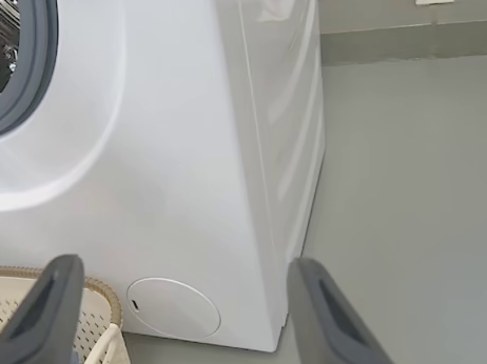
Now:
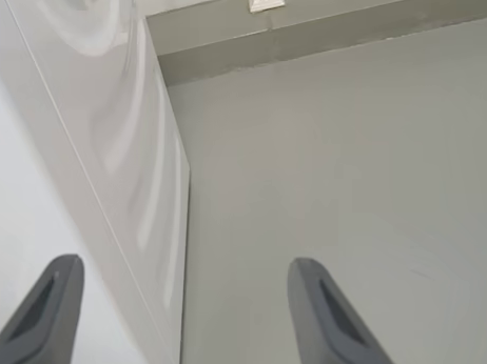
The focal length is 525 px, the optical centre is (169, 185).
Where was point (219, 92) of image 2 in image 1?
[365, 79]
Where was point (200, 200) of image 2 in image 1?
[331, 177]
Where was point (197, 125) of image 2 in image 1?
[338, 108]
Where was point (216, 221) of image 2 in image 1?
[344, 199]
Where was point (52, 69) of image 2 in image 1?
[249, 21]
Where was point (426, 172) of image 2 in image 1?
out of view
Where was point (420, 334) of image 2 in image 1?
out of view
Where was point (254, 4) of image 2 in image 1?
out of view
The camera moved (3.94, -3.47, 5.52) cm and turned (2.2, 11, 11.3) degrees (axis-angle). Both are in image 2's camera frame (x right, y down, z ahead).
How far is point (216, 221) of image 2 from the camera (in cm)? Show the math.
In image 1: (344, 199)
Lens distortion: small
Without the rotation = (344, 199) rotated by (-2.2, -11, -11.3) degrees = (240, 195)
Parallax in y = 195 - 221 = -26 px
Pixels from centre = 195 - 185 = 10 px
Depth = (focal length * move down - pixels from centre * move ahead) / parallax = (525 * (-3.47) - 10 * 5.52) / (-26) = (-1821.75 - 55.2) / (-26) = -1876.95 / (-26) = 72.2 cm
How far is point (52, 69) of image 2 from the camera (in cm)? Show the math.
In image 1: (249, 21)
Lens distortion: small
Without the rotation = (249, 21) rotated by (-2.2, -11, -11.3) degrees = (117, 41)
Parallax in x = 117 - 52 = 65 px
Pixels from centre = 117 - 169 = -52 px
Depth = (focal length * move right - pixels from centre * move ahead) / parallax = (525 * 3.94 - (-52) * 5.52) / 65 = (2068.5 - (-287.04)) / 65 = 2355.54 / 65 = 36.2 cm
